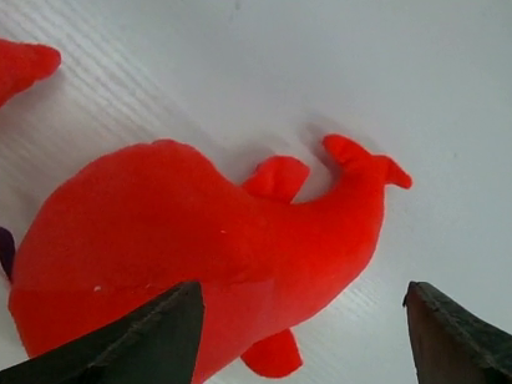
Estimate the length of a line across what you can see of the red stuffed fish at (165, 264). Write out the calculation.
Real size: about 17.8 cm
Edge pixels: (11, 270), (370, 257)
Apparent size = sqrt((370 - 11)^2 + (270 - 257)^2) = 359 px
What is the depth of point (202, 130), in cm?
27.1
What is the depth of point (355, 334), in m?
0.344
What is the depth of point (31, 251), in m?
0.190
